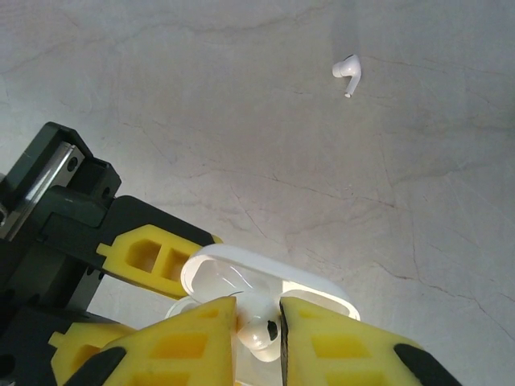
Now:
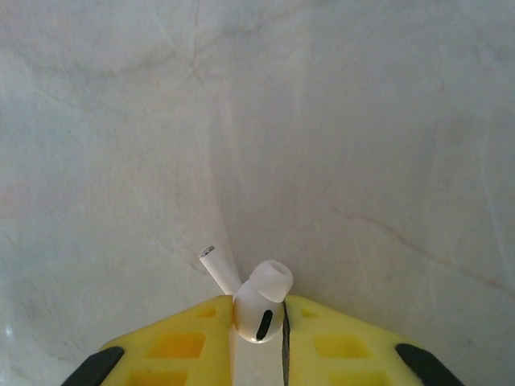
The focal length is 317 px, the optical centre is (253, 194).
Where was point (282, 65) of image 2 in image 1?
[332, 17]
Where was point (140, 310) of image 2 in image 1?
[264, 122]
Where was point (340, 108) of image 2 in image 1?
[353, 26]
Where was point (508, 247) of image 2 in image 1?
[402, 52]
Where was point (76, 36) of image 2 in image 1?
[228, 16]
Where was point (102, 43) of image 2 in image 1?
[245, 17]
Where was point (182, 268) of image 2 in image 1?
[289, 94]
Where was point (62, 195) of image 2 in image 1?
[210, 86]
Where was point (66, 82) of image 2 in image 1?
[219, 35]
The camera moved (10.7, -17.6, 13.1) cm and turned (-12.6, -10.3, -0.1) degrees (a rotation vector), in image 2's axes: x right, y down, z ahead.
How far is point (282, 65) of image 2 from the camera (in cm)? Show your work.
In image 1: (332, 17)
Lens distortion: small
With the camera's turn undone = (332, 17) rotated by (12.6, 10.3, 0.1) degrees = (418, -108)
Disparity in y = -108 - 65 = -173 px
Pixels from centre = -108 - 194 = -302 px
Depth = (focal length * move down - pixels from centre * move ahead) / disparity = (317 * (-17.6) - (-302) * 13.1) / (-173) = (-5579.2 - (-3956.2)) / (-173) = -1623 / (-173) = 9.4 cm
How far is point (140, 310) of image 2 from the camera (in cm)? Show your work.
In image 1: (264, 122)
Lens distortion: small
With the camera's turn undone = (264, 122) rotated by (12.6, 10.3, 0.1) degrees = (326, 41)
Disparity in y = 41 - 310 = -269 px
Pixels from centre = 41 - 194 = -153 px
Depth = (focal length * move down - pixels from centre * move ahead) / disparity = (317 * (-17.6) - (-153) * 13.1) / (-269) = (-5579.2 - (-2004.3)) / (-269) = -3574.9 / (-269) = 13.3 cm
